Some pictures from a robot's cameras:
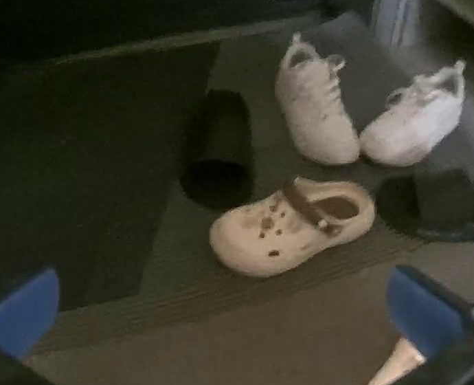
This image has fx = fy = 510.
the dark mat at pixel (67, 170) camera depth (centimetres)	85
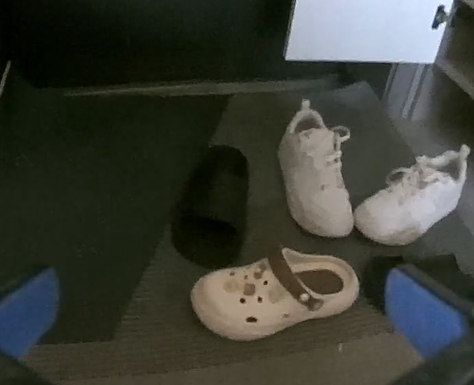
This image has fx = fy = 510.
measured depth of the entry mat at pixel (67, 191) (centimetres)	89
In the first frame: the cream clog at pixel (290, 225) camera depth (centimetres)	70
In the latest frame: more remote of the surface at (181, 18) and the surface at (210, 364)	surface at (181, 18)
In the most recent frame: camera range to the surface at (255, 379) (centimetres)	67
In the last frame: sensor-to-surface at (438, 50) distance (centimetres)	109
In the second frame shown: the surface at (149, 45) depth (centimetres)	112
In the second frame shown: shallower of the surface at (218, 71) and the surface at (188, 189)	surface at (188, 189)
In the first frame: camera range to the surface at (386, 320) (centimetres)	68
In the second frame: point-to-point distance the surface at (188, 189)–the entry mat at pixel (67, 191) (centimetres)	22
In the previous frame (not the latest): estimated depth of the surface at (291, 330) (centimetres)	67
